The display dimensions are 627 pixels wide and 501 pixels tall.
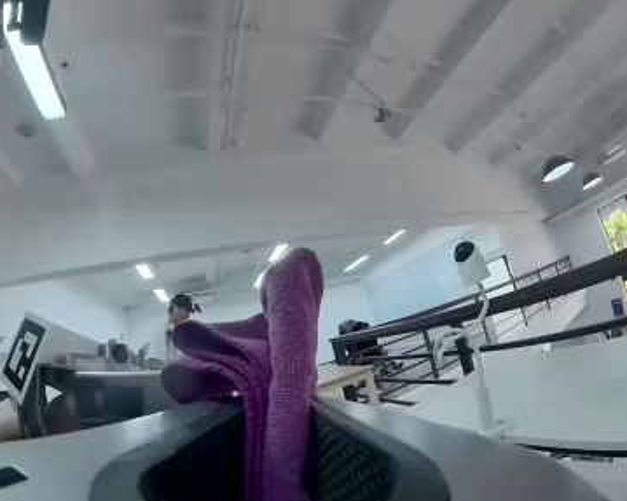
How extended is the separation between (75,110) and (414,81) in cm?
418.6

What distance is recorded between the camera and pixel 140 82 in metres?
1.960

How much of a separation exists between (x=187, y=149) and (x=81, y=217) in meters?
1.531

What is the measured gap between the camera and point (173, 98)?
2253 millimetres

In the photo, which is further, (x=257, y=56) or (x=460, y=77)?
(x=460, y=77)

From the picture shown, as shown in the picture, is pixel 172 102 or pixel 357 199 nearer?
pixel 172 102

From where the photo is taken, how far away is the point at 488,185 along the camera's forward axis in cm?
542.6

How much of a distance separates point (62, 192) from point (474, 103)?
20.441ft

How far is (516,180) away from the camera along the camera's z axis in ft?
19.855

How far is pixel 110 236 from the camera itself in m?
2.409

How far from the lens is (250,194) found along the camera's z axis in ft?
10.431

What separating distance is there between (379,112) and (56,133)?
323.9cm

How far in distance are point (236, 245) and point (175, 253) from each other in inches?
27.77

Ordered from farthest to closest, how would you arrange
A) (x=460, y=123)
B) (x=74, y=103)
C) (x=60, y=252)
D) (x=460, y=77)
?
(x=460, y=123), (x=460, y=77), (x=60, y=252), (x=74, y=103)

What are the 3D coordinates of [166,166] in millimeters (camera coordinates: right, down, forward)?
(-1745, -1048, 2831)

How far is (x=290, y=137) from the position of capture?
11.813 ft

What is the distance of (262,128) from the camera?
10.465 feet

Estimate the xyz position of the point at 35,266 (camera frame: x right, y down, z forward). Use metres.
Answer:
(-3.014, 0.119, 1.957)

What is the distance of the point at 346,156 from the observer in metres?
3.977

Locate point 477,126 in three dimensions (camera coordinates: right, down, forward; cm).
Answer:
(306.6, -229.6, 437.6)

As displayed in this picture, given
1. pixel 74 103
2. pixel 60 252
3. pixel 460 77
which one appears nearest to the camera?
pixel 74 103

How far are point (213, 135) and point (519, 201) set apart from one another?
7.012 meters

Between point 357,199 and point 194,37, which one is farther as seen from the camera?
point 357,199
